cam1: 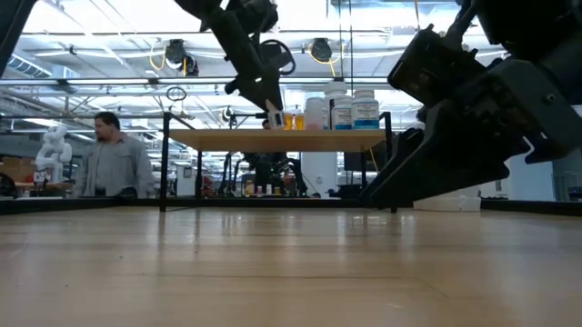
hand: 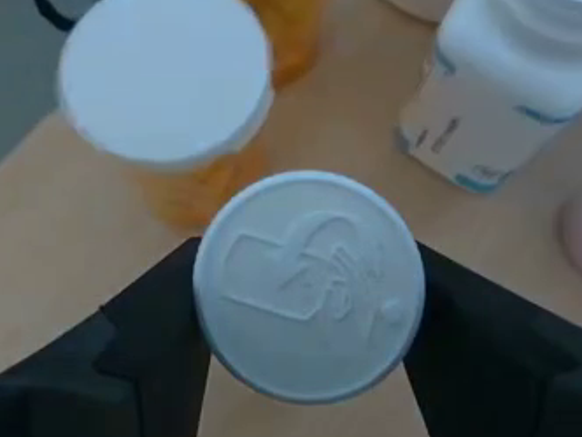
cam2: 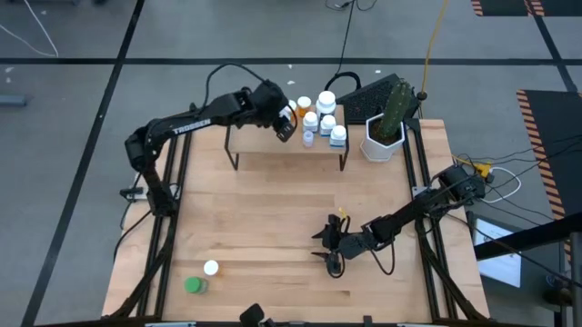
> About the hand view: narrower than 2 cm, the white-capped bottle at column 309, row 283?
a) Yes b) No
b
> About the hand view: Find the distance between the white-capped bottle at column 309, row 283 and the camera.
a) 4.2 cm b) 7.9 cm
b
